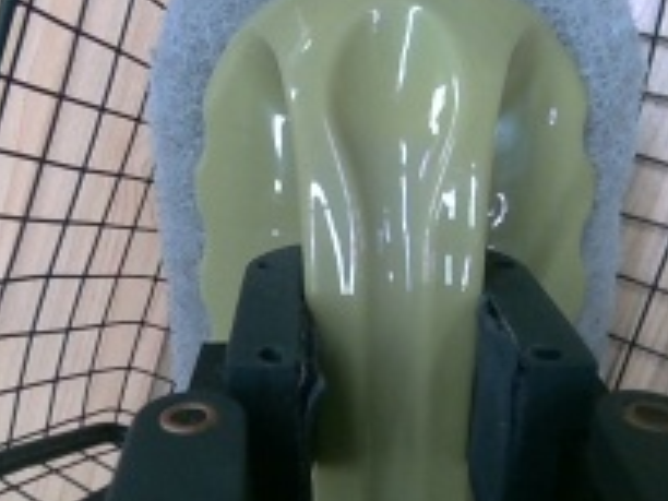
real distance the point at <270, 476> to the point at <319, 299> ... 2.2 cm
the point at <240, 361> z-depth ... 7.5 cm
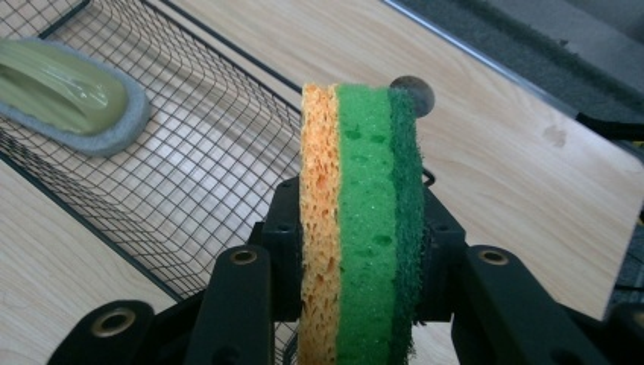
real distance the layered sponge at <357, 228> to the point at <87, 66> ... 30.4 cm
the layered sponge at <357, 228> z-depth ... 7.2 cm
